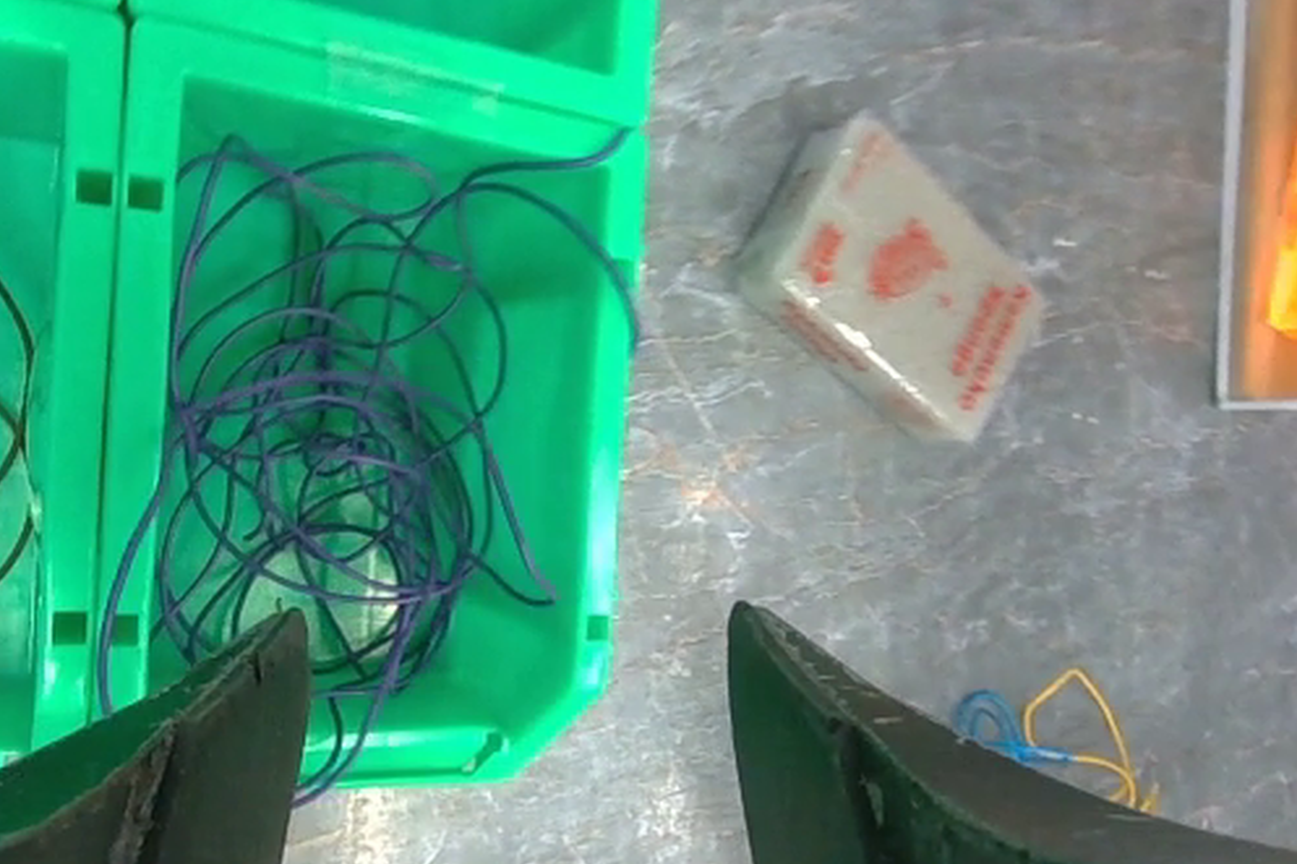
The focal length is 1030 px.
Q: The sponge box — how wide is it in reality?
A: roughly 7.3 cm
Q: Compare the sponge box with the green tray located at [518, 672]: which one is closer to the camera?
A: the green tray
